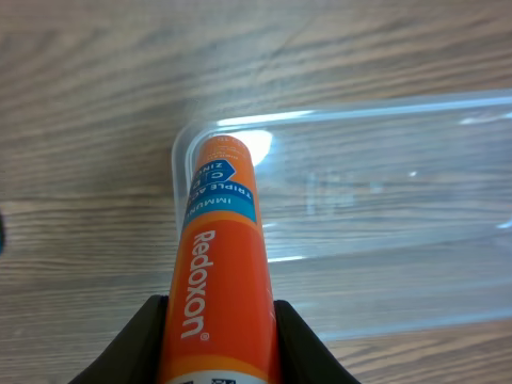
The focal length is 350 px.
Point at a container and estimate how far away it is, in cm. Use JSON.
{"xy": [406, 182], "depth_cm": 29.2}
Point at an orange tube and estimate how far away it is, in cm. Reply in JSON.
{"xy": [220, 342], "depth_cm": 6.8}
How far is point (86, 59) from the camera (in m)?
0.254
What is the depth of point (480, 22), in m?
0.272
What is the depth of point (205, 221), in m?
0.104
